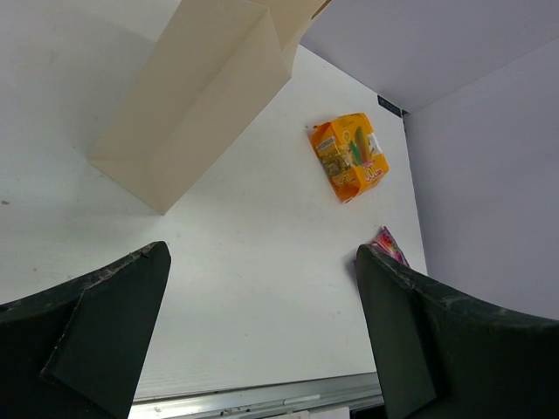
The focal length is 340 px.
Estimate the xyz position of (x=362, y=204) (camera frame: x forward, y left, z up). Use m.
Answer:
(0.762, -0.198, 0.018)

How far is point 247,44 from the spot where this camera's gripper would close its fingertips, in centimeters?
17.1

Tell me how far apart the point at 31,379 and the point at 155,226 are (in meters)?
0.413

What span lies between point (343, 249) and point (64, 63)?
21.70 inches

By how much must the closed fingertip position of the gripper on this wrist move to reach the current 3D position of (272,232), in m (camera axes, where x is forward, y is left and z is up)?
(0.438, -0.006, -0.017)

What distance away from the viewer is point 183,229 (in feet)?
1.609

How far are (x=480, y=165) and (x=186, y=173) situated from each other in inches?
30.51

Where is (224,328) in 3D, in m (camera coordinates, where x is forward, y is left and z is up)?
(0.487, 0.069, -0.165)

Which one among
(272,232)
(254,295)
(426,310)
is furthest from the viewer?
(272,232)

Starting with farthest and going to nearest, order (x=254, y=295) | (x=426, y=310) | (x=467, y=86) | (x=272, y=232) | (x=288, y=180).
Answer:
(x=467, y=86) > (x=288, y=180) > (x=272, y=232) > (x=254, y=295) > (x=426, y=310)

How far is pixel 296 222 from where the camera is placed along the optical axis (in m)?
0.627

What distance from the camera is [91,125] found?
44.9 centimetres

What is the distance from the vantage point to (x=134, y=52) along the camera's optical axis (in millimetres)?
516

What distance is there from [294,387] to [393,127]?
28.34 inches

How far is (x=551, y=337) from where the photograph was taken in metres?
0.045

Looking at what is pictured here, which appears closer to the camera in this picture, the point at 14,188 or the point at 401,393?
the point at 401,393

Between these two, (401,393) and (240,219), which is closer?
(401,393)

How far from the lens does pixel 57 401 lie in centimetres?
7.8

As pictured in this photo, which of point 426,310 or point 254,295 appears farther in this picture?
point 254,295

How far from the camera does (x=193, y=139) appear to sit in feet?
1.112

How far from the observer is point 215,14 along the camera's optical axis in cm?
23.1

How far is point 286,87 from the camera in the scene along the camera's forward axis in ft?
2.337

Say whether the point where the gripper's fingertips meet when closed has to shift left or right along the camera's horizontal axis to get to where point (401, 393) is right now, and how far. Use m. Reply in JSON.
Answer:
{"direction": "right", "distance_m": 0.042}

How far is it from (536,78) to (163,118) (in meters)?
0.879

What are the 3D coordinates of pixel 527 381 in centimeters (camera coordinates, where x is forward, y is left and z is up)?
(5.3, -4.0, -2.7)

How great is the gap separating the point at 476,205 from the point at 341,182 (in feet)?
1.277

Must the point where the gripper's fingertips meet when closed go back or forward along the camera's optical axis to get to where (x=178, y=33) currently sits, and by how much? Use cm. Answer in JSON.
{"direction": "forward", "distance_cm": 9.8}
